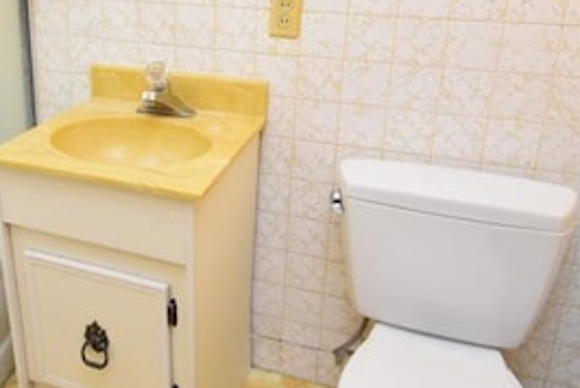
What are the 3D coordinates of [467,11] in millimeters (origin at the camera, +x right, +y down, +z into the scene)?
(376, -404, 1409)

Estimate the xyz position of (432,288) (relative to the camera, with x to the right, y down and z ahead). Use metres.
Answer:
(0.29, 0.19, 1.44)

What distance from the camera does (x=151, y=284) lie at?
132 cm

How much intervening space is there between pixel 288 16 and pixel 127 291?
0.74m

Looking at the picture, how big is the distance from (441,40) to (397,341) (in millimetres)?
664

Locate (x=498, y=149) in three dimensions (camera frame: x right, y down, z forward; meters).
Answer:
(0.46, -0.11, 1.53)

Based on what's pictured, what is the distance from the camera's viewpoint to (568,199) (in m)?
1.39

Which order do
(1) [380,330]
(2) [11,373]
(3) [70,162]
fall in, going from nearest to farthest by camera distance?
(3) [70,162], (1) [380,330], (2) [11,373]

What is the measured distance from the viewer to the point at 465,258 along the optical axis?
141 centimetres

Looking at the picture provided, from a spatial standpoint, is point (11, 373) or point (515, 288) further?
point (11, 373)

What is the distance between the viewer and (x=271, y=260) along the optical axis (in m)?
1.76

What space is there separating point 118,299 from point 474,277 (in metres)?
0.75

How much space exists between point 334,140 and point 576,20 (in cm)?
57

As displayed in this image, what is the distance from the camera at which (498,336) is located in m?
1.46

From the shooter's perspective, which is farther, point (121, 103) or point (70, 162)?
point (121, 103)

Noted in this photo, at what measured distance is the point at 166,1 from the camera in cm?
152

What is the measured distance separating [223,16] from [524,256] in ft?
2.77

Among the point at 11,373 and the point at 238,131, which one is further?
the point at 11,373

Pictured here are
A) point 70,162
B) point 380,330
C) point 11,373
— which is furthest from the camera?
point 11,373

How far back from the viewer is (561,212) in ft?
4.46

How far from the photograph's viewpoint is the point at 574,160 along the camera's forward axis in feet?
4.92

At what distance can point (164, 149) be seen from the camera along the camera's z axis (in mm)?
1559

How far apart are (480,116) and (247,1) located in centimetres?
60
